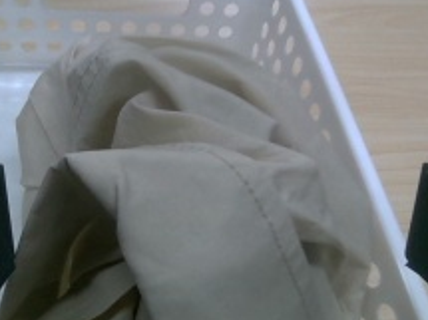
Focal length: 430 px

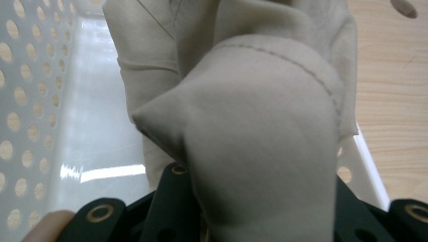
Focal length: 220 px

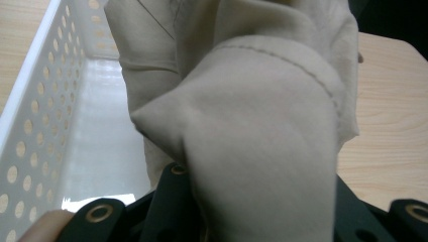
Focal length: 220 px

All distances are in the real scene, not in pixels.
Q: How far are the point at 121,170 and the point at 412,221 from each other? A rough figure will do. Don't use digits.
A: Eighteen centimetres
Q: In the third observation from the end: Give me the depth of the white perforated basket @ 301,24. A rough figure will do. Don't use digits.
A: Twenty centimetres
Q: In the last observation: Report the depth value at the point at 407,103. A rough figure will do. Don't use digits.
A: Thirty-eight centimetres
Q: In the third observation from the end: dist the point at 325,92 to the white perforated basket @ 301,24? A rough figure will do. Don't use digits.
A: Four centimetres
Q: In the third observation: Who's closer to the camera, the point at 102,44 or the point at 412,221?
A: The point at 412,221
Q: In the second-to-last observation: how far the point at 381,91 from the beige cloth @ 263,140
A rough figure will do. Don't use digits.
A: Twenty-seven centimetres
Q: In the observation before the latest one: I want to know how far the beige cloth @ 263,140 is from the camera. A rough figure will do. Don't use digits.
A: Six centimetres
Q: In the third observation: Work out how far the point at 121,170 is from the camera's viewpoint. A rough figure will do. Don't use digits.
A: Nineteen centimetres
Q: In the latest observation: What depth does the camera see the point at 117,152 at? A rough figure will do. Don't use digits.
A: Nineteen centimetres
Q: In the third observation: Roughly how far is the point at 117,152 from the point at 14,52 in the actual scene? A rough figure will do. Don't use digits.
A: Fifteen centimetres
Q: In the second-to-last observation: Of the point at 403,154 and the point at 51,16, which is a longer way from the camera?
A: The point at 403,154
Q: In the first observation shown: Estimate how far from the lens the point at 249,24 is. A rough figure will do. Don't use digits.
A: Twenty-five centimetres
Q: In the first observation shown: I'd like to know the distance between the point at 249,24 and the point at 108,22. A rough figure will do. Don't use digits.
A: Eight centimetres
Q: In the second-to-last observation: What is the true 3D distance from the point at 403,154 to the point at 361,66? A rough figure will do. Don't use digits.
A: Eleven centimetres
